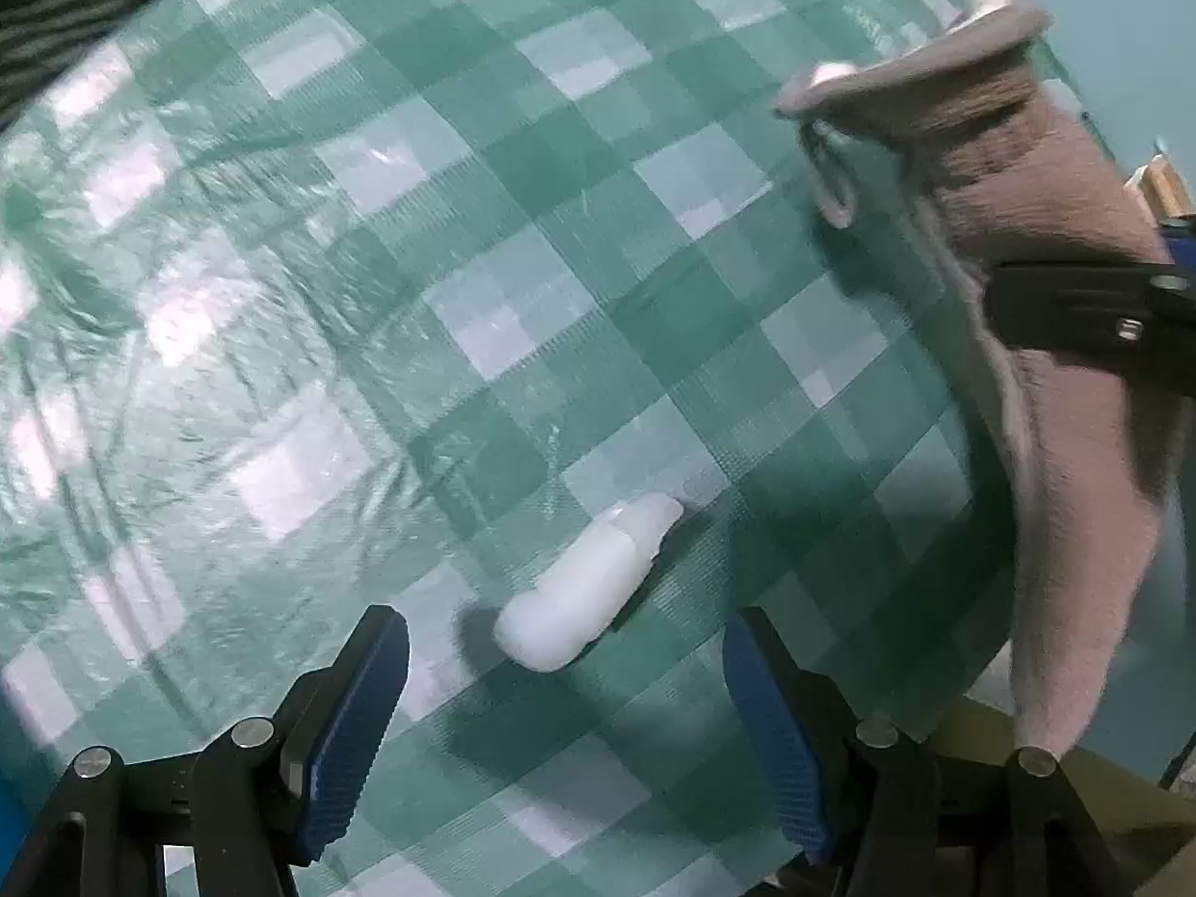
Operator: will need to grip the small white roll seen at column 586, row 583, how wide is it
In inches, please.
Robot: Around 0.8 inches, I'd say.
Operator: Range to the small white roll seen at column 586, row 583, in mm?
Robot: I'd estimate 132 millimetres.
